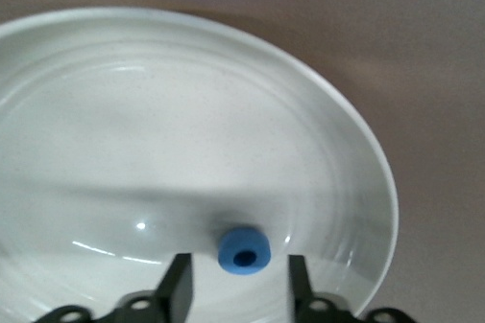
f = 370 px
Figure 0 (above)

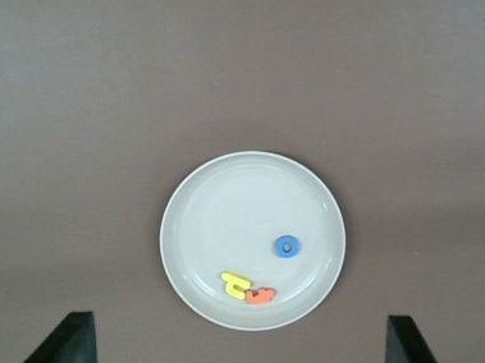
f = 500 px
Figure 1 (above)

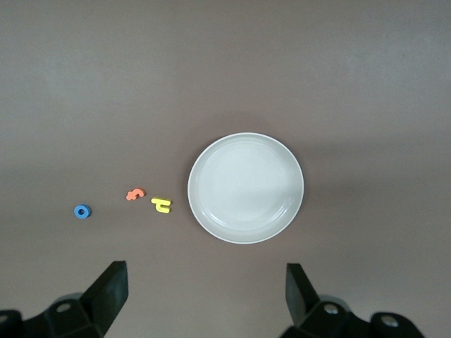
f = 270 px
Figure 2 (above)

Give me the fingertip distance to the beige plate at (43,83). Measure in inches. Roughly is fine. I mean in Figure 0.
around 4 inches
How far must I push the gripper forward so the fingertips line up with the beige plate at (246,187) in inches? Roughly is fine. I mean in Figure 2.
around 13 inches
